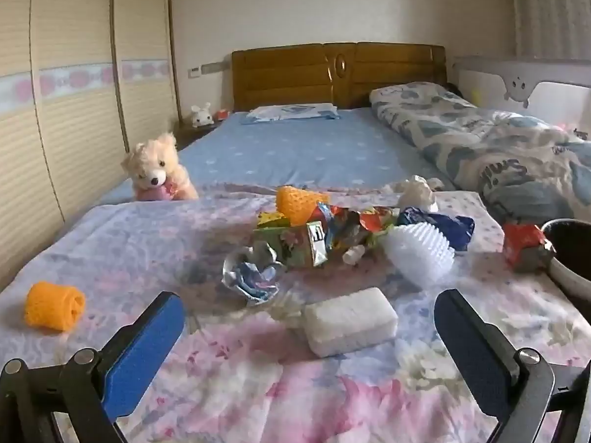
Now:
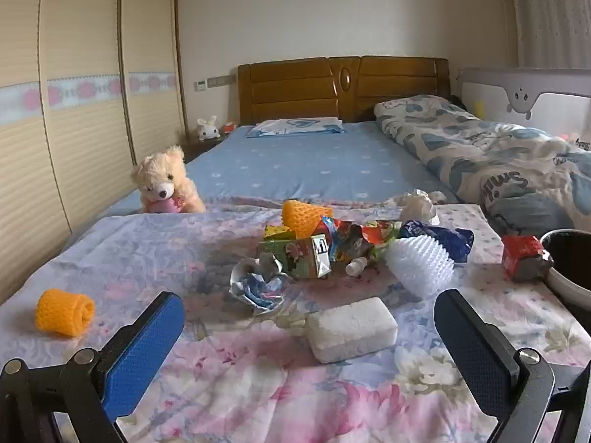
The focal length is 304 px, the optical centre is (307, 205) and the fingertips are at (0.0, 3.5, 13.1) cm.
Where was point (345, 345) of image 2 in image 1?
[343, 339]
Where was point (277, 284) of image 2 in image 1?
[272, 274]
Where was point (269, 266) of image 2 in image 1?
[263, 255]
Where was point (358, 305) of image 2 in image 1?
[356, 296]
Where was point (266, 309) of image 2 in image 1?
[260, 300]
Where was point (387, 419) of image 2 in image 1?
[388, 416]
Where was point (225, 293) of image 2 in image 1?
[217, 284]
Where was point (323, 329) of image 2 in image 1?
[320, 322]
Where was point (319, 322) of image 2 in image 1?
[315, 314]
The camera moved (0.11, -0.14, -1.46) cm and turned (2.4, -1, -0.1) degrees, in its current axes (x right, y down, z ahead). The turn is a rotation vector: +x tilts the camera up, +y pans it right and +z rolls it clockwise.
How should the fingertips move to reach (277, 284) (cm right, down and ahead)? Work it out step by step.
Same point in image 1: (272, 274)
Lens distortion: small
With the camera's turn undone = (272, 274) rotated by (-2.4, 1, 0.1) degrees = (277, 287)
Shift in y = 287 - 284 = 3 px, too small to triangulate
Estimated depth ≈ 33.1 cm
Right of the camera ≈ -3.3 cm
Down from the camera ≈ 8.8 cm
From the fingertips = (right, down, depth) - fingertips = (-3.3, 8.8, 33.1) - (0.0, 3.5, 13.1) = (-3.3, 5.3, 20.0) cm
Would the fingertips close on that exact spot? no
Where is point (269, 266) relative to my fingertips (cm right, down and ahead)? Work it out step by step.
Same point in image 1: (263, 255)
Lens distortion: small
With the camera's turn undone = (263, 255) rotated by (-2.4, 1, 0.1) degrees = (268, 268)
Shift in y = 268 - 266 = 2 px, too small to triangulate
Estimated depth ≈ 33.9 cm
Right of the camera ≈ -4.3 cm
Down from the camera ≈ 7.0 cm
From the fingertips = (right, down, depth) - fingertips = (-4.3, 7.0, 33.9) - (0.0, 3.5, 13.1) = (-4.3, 3.5, 20.8) cm
Would the fingertips close on that exact spot? no
